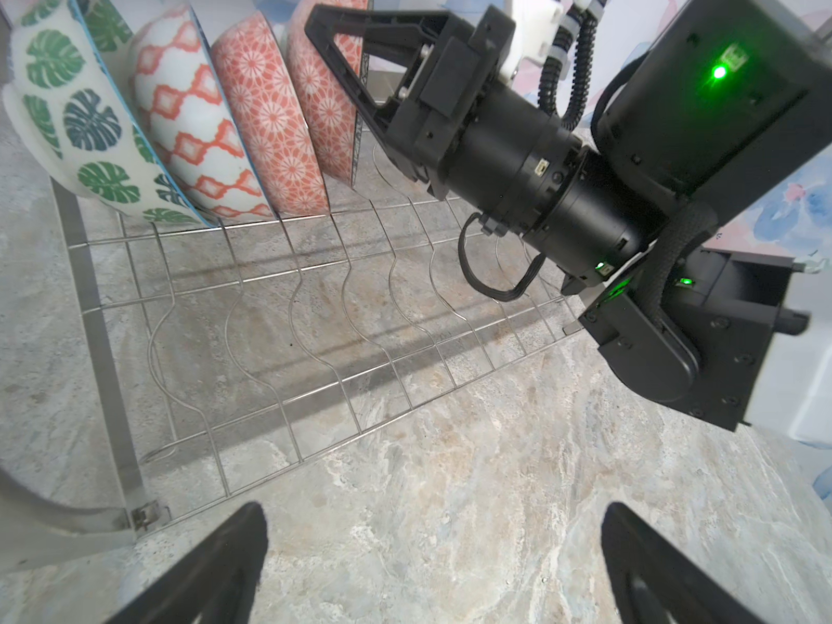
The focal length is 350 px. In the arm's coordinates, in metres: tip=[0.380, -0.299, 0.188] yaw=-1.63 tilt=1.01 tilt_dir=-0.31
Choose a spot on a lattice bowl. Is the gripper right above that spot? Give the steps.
Lattice bowl: at (190, 123)
Spot straight below the gripper: (341, 523)
Error right in the picture: about -0.113 m
Error up in the picture: about 0.168 m
Picture right, in the arm's axes = (cos(yaw), sin(yaw)) = (cos(-1.63), sin(-1.63)) = (-0.059, -0.998)
Picture up, in the arm's axes = (-sin(yaw), cos(yaw)) = (0.998, -0.059)
Move = error right * picture right + error up * picture up = -0.113 * (-0.059, -0.998) + 0.168 * (0.998, -0.059) = (0.174, 0.103) m
New position = tip + move = (0.380, -0.299) + (0.174, 0.103) = (0.554, -0.196) m
Length of the move = sqrt(0.174^2 + 0.103^2) = 0.202 m
Lined up (within 0.02 m)? 0.202 >= 0.02, so no
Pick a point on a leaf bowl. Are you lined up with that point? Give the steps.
Leaf bowl: at (83, 123)
Spot straight below the gripper: (341, 523)
Error right in the picture: about -0.149 m
Error up in the picture: about 0.148 m
Picture right, in the arm's axes = (cos(yaw), sin(yaw)) = (cos(-1.63), sin(-1.63)) = (-0.059, -0.998)
Picture up, in the arm's axes = (-sin(yaw), cos(yaw)) = (0.998, -0.059)
Move = error right * picture right + error up * picture up = -0.149 * (-0.059, -0.998) + 0.148 * (0.998, -0.059) = (0.156, 0.140) m
New position = tip + move = (0.380, -0.299) + (0.156, 0.140) = (0.536, -0.159) m
Length of the move = sqrt(0.156^2 + 0.140^2) = 0.210 m
Lined up (within 0.02 m)? 0.210 >= 0.02, so no
